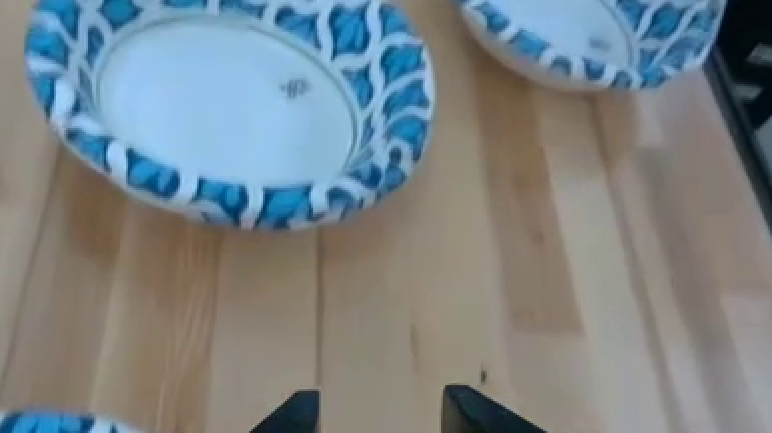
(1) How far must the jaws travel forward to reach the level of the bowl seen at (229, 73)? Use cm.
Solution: 25.4 centimetres
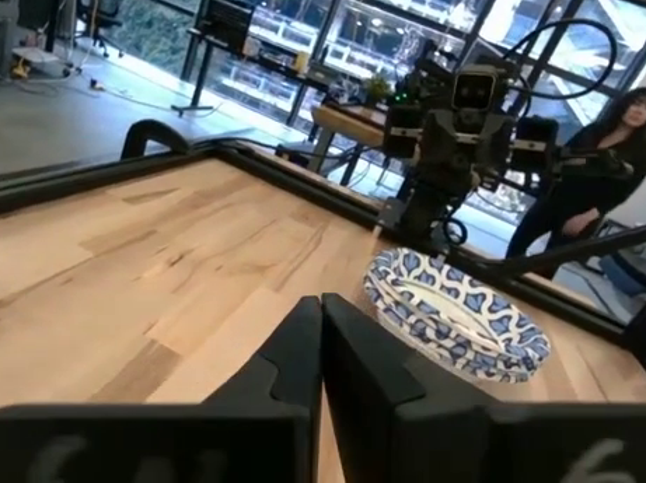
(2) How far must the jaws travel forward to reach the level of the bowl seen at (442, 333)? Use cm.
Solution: 23.1 centimetres
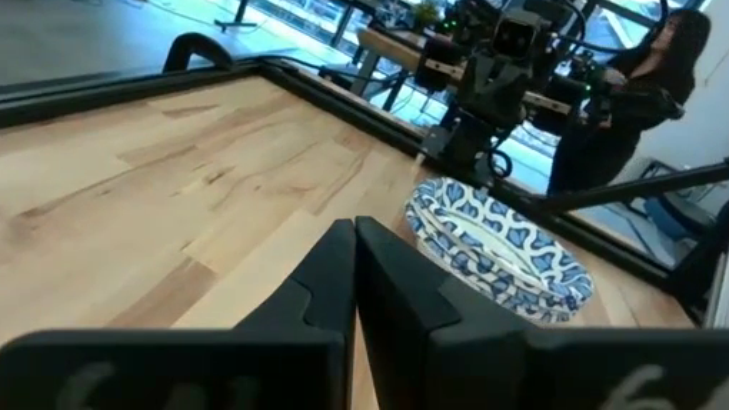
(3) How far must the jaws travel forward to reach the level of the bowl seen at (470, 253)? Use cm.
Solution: 23.5 centimetres
